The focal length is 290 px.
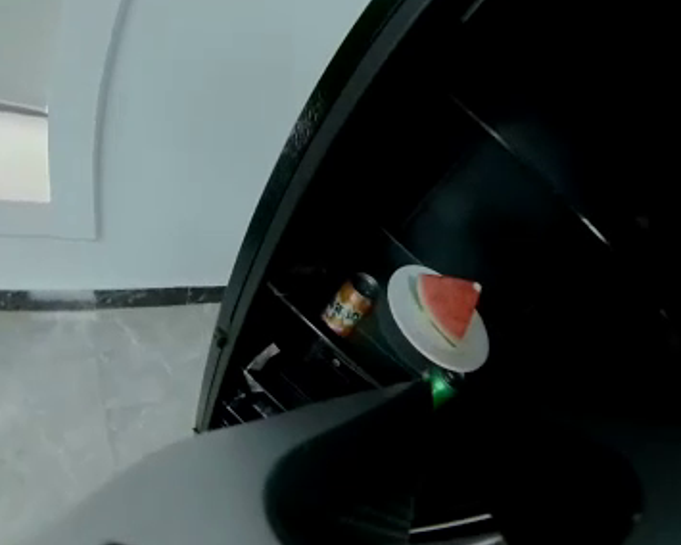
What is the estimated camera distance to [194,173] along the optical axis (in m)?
0.630

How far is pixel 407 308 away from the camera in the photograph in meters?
0.321

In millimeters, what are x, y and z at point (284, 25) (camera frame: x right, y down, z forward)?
(-132, -421, 432)

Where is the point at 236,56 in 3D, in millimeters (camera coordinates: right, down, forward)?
(-211, -367, 457)

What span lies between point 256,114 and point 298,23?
194 millimetres

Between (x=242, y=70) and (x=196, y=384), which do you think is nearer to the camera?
(x=242, y=70)

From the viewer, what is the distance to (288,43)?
46.1 centimetres

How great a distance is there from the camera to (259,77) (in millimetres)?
504

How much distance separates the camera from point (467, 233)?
0.394 meters

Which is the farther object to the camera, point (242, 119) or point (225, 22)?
point (242, 119)

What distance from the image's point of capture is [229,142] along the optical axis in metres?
0.600

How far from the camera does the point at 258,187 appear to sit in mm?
722

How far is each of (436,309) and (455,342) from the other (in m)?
0.044

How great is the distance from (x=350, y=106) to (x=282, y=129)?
500 millimetres

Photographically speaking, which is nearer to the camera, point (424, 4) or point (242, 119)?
point (424, 4)

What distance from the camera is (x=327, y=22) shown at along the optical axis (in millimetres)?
440

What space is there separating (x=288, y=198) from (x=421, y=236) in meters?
0.268

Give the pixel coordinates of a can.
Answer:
[348,308]
